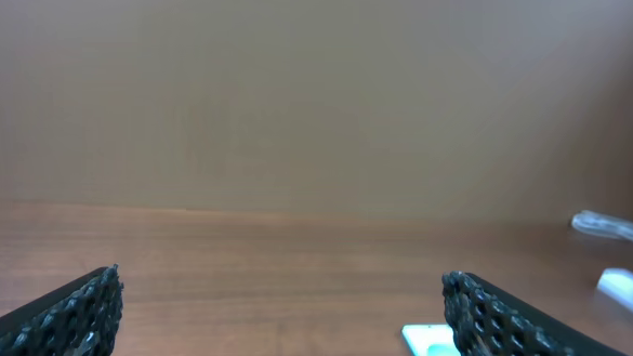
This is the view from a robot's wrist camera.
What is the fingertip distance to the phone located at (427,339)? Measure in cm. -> about 37.5 cm
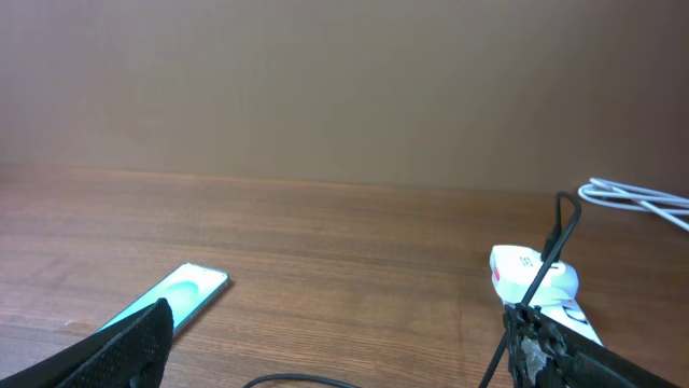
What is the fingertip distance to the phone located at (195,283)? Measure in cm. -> about 33.1 cm
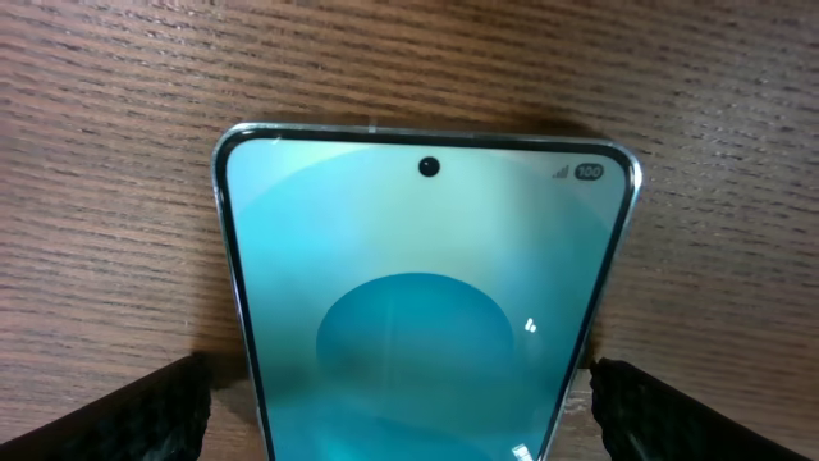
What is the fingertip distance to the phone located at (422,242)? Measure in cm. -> about 3.7 cm
